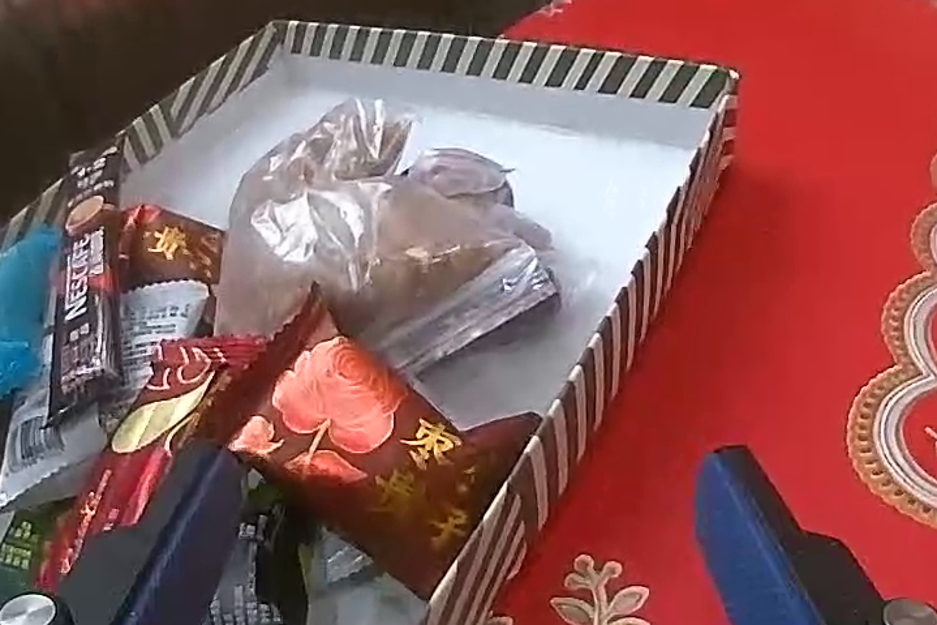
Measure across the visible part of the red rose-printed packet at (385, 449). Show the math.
Real size ≈ 6.1 cm
Endpoints: (254, 369), (484, 509)
Apparent size = √((484 − 254)² + (509 − 369)²) = 269 px
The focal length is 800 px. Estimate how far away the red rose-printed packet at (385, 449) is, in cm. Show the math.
Distance from the camera = focal length × real size / apparent size = 800 × 6.1 / 269 = 18.1 cm
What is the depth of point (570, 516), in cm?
19.3
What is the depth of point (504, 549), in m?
0.168
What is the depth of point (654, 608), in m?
0.170
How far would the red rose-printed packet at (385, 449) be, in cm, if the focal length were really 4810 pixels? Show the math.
Distance from the camera = focal length × real size / apparent size = 4810 × 6.1 / 269 = 109.1 cm
